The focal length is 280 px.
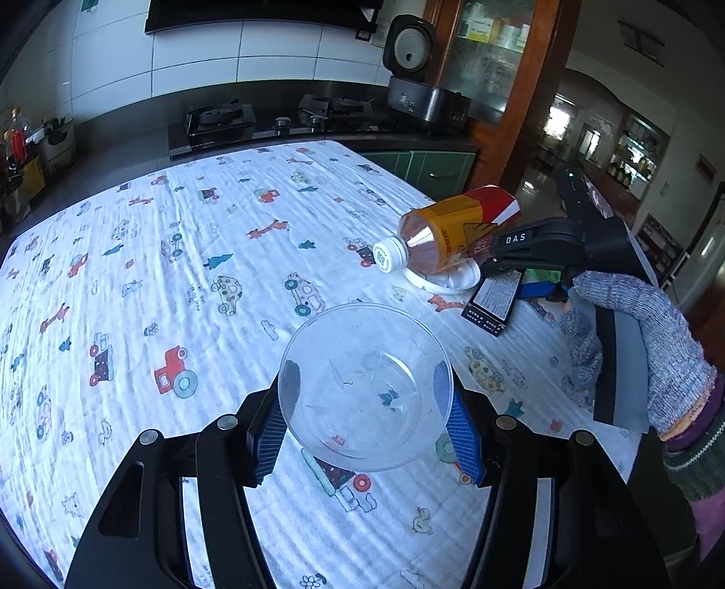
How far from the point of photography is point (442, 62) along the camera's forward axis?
3.192 ft

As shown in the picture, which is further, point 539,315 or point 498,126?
point 498,126

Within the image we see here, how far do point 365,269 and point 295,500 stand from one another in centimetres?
22.1

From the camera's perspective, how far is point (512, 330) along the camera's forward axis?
0.266 m

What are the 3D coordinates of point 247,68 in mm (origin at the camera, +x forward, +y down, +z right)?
(744, -838, -432)

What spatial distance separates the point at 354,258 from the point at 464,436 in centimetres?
23.9

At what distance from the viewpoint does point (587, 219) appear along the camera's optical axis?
0.506 feet

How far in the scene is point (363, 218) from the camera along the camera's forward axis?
0.361 m

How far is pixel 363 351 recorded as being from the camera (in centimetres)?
11.9

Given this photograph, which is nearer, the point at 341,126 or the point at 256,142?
the point at 256,142

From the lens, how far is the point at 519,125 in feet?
2.819

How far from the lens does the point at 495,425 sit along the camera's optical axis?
0.073m

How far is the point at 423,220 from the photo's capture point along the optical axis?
9.79 inches

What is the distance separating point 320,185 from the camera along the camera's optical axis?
1.355 feet

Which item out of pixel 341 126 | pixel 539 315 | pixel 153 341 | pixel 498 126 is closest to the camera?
pixel 153 341

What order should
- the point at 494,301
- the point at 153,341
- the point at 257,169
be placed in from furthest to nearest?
1. the point at 257,169
2. the point at 494,301
3. the point at 153,341

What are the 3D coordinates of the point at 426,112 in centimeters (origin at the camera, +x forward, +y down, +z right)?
(85.1, -65.0, 22.7)

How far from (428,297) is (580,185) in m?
0.181

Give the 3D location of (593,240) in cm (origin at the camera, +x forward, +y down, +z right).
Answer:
(14.0, -3.6, 15.3)

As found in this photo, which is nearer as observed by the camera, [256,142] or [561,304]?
[561,304]

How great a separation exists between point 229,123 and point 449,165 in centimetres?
80.0

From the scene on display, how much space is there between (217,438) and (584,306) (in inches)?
8.85

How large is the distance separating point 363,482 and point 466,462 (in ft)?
0.343
